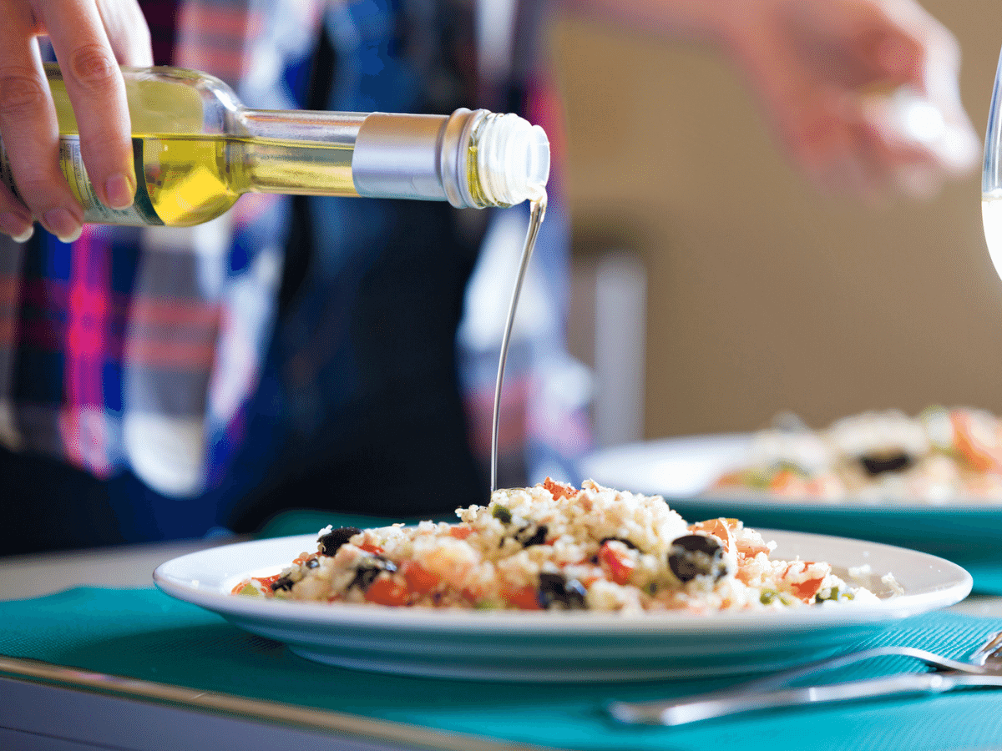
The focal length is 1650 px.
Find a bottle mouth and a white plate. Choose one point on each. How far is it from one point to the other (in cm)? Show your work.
Bottle mouth: pixel (511, 159), depth ≈ 58.4 cm
White plate: pixel (562, 632), depth ≈ 46.4 cm
Gap across the image ≈ 14.9 cm
Depth gap = 58.4 − 46.4 = 12.0 cm
Straight-line distance = √(gap across the image² + depth gap²) = √(14.9² + 12.0²) = 19.1 cm
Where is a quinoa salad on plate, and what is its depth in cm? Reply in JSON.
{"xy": [558, 559], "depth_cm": 52.9}
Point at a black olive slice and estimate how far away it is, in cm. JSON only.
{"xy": [696, 557], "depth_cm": 52.3}
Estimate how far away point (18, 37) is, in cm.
63.3
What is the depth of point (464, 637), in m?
0.47
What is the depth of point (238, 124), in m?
0.65
